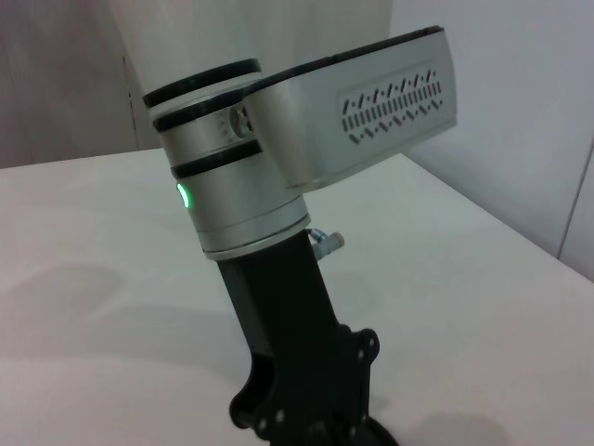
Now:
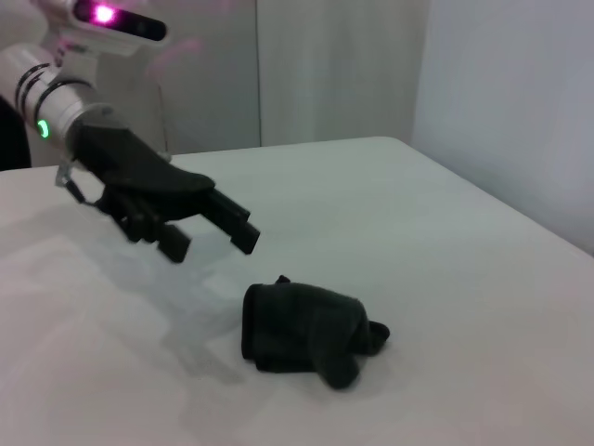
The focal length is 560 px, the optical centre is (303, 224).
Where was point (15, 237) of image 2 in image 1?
out of view
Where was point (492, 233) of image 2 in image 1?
[449, 240]
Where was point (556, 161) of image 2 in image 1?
[515, 158]
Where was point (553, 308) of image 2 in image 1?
[508, 327]
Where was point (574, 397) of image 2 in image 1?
[525, 433]
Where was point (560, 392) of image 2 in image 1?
[510, 429]
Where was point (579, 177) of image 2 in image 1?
[538, 176]
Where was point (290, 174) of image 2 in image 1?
hidden
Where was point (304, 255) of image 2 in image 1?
hidden
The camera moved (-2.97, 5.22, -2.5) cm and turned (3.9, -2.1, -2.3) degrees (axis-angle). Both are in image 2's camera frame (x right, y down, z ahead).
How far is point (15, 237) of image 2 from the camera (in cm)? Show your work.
Same point in image 1: out of view, so can't triangulate
Estimated depth ≈ 52.2 cm
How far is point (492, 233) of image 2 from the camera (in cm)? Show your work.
Same point in image 1: (449, 240)
Lens distortion: small
Corrected for the turn = (449, 240) rotated by (-3.9, 2.1, 2.3) degrees = (470, 285)
Parallax in y = 285 - 233 = 52 px
Pixels from centre = 285 - 224 = 61 px
Depth = (focal length · move down - pixels from centre · move ahead) / parallax = (560 · 5.22 - 61 · (-2.5)) / 52 = (2923.2 - (-152.5)) / 52 = 3075.7 / 52 = 59.1 cm
